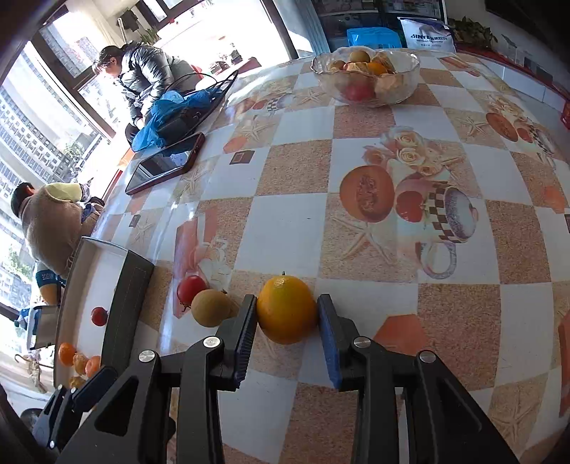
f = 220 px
What is the 3D position of the phone relative to the camera, given as x, y, z in inches with axes x right, y down, z forward?
(-6.6, -4.4, 10.4)
